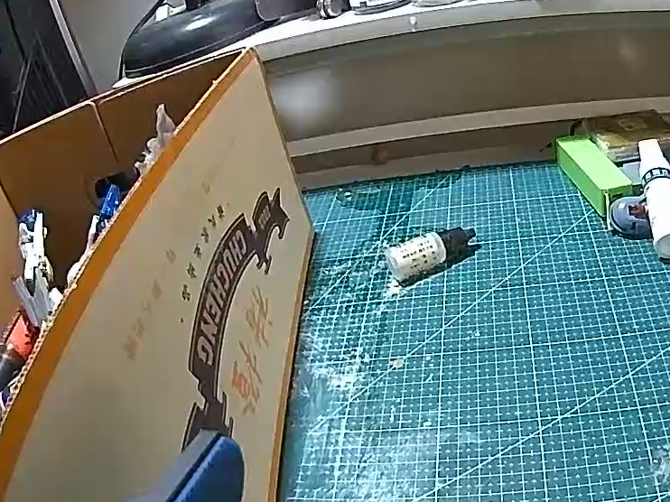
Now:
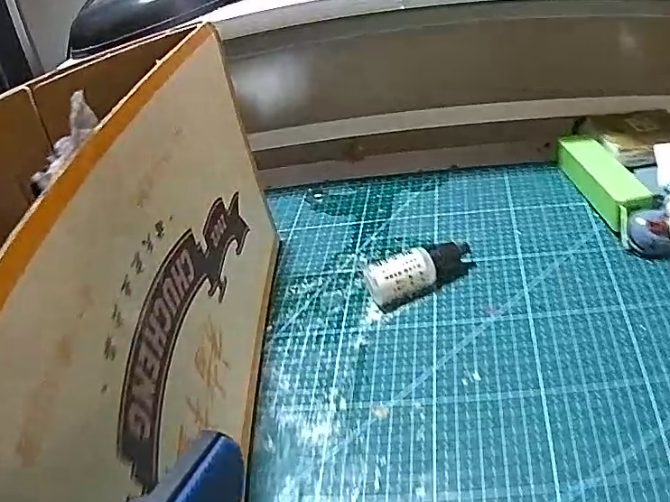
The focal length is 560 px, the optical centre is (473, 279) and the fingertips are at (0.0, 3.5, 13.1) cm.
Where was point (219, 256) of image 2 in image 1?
[266, 237]
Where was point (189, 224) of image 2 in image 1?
[241, 210]
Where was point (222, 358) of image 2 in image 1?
[268, 319]
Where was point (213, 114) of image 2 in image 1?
[258, 125]
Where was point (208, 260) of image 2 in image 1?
[257, 239]
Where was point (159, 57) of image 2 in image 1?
[210, 78]
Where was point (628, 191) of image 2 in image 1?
[612, 181]
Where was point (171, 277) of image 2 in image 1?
[228, 249]
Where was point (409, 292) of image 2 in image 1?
[423, 270]
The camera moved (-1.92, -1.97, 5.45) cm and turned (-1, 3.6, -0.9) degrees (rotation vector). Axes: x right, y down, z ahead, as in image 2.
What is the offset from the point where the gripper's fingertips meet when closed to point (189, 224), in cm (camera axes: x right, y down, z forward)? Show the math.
In image 1: (241, 210)
Lens distortion: large, but it mostly cancels out here
With the camera's turn undone = (241, 210) rotated by (1, -3.6, 0.9) degrees = (199, 194)
Disparity in y = 194 - 224 = -30 px
Pixels from centre = 194 - 279 = -85 px
Depth = (focal length · move down - pixels from centre · move ahead) / disparity = (560 · (-1.97) - (-85) · 5.45) / (-30) = (-1103.2 - (-463.25)) / (-30) = -639.95 / (-30) = 21.3 cm
Right of the camera ≈ -12.0 cm
Down from the camera ≈ -2.3 cm
Offset = (right, down, depth) - fingertips = (-12.0, -2.3, 21.3) - (0.0, 3.5, 13.1) = (-12.0, -5.8, 8.2) cm
Between the fingers? no
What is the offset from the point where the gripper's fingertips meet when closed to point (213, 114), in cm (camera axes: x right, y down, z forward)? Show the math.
In image 1: (258, 125)
Lens distortion: too large to triangulate
Depth by eye ≈ 25.1 cm
Right of the camera ≈ -13.1 cm
Down from the camera ≈ -8.3 cm
Offset = (right, down, depth) - fingertips = (-13.1, -8.3, 25.1) - (0.0, 3.5, 13.1) = (-13.1, -11.8, 12.0) cm
Between the fingers? no
